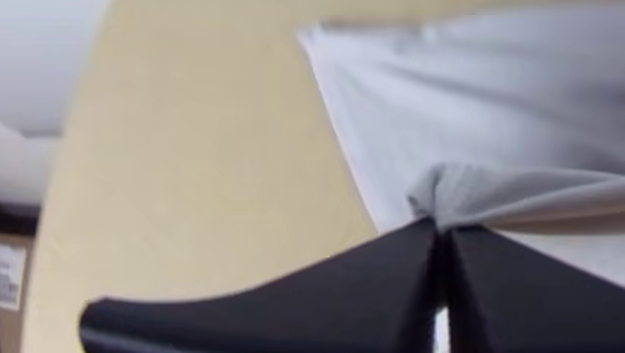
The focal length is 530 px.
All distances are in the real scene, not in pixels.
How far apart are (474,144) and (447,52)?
0.089 meters

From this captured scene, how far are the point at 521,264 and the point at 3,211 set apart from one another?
1.622m

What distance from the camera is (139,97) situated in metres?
0.435

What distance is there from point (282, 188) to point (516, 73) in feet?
0.683

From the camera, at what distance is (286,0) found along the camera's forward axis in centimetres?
46.1

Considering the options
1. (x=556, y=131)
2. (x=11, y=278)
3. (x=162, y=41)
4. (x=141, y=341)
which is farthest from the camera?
(x=11, y=278)

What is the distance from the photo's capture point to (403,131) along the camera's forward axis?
1.273ft

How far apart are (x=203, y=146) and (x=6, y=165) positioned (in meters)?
0.906

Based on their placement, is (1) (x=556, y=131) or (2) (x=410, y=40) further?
(2) (x=410, y=40)

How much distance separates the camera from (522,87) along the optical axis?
15.33 inches

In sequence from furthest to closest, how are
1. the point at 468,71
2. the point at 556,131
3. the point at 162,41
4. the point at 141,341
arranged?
the point at 162,41
the point at 468,71
the point at 556,131
the point at 141,341

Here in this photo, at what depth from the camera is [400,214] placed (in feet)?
1.184

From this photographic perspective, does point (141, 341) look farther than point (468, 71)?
No

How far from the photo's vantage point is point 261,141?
0.401 m

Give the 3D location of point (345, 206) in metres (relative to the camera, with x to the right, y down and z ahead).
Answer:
(0.023, 0.021, 0.369)

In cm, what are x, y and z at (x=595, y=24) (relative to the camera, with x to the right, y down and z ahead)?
(25.1, -13.3, 40.5)

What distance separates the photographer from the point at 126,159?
411mm

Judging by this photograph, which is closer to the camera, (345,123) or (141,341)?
(141,341)

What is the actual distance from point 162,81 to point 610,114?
1.235 feet

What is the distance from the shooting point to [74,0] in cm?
56.1

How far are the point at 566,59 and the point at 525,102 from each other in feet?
0.202

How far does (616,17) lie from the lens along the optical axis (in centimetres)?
40.6

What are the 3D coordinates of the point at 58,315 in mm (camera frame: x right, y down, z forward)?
(-201, 112, 362)
